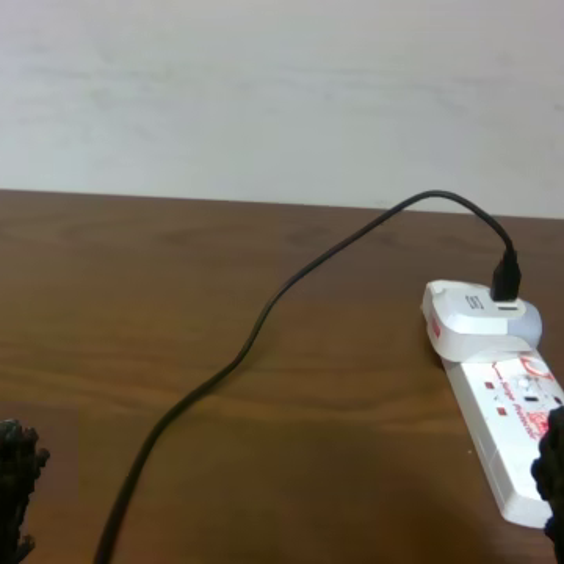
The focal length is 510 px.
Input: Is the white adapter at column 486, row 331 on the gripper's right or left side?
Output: Right
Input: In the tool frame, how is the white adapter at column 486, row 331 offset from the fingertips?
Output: Right: 13.5 centimetres, down: 9.5 centimetres, forward: 21.3 centimetres
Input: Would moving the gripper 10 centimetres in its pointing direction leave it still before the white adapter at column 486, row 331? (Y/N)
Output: Y
